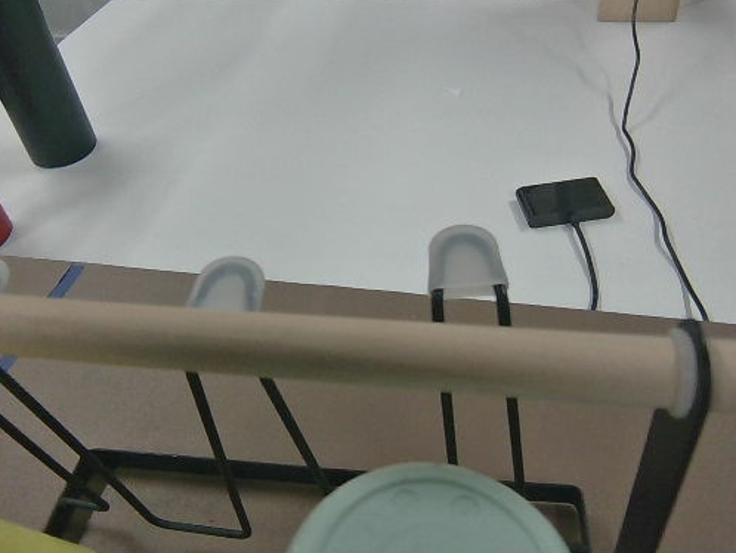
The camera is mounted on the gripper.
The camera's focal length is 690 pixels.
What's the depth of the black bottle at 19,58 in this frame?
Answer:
approximately 651 mm
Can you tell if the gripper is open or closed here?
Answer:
No gripper can be clearly made out in this view, so I can't tell whether it is open or closed.
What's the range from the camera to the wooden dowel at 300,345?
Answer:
approximately 144 mm
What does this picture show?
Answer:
A black wire rack with a light wooden bar and translucent tips stands by a white surface holding a dark cylinder, a small black rectangular device and a black cable, with a pale green round object in front.
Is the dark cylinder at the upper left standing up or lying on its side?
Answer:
It is standing upright on the white surface.
